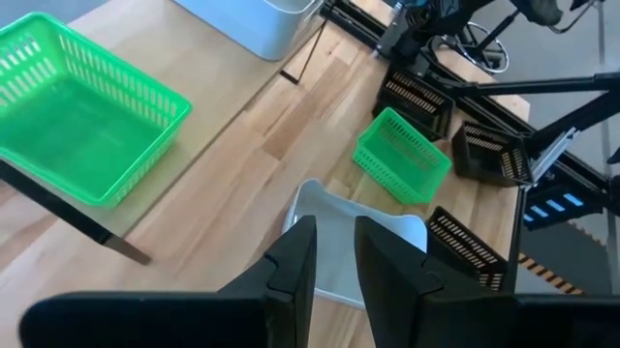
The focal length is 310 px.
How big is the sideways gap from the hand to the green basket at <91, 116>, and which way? I'd say 0.230 m to the left.
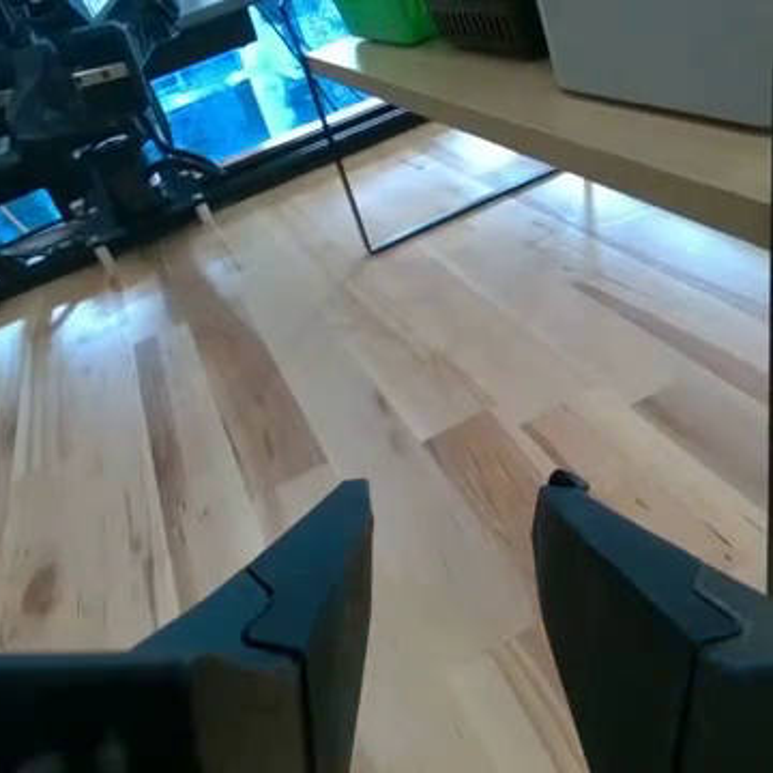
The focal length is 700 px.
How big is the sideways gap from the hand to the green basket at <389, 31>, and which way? I'd say 0.012 m to the left.
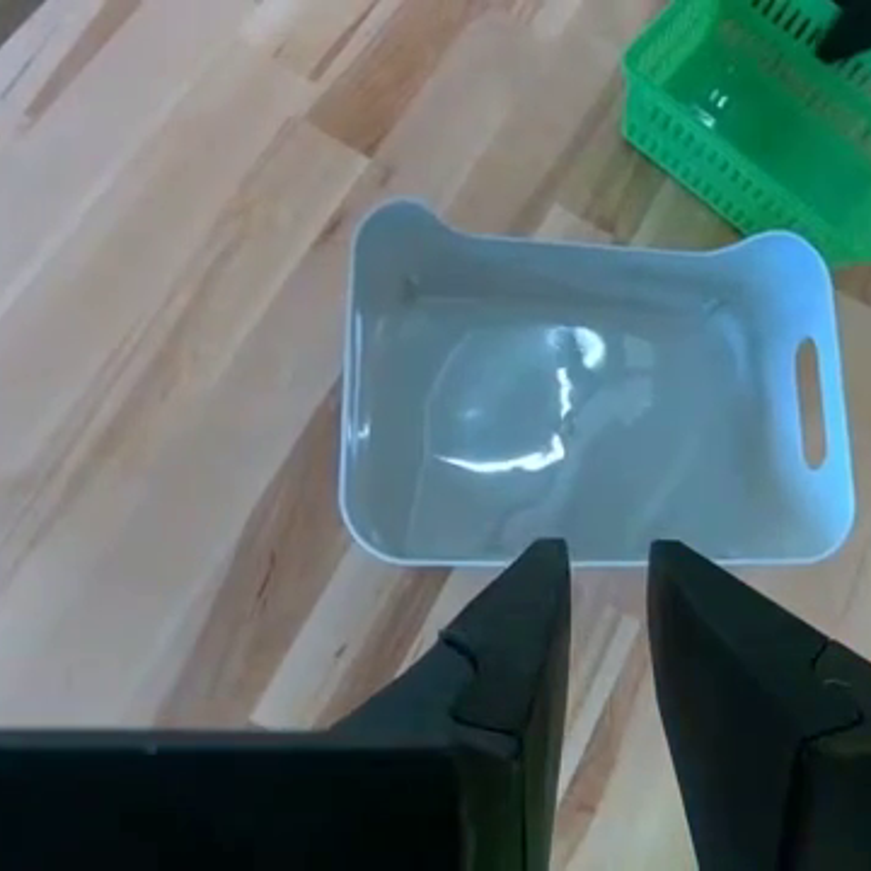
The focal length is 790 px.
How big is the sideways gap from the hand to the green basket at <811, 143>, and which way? I'd say 0.138 m to the right.
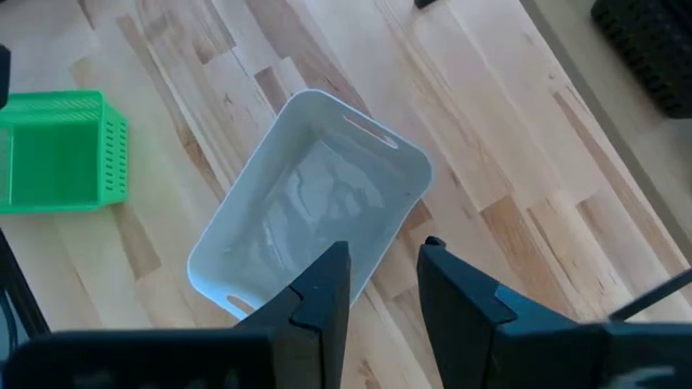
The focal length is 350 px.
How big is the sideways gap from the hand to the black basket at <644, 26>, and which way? I'd say 0.148 m to the right.
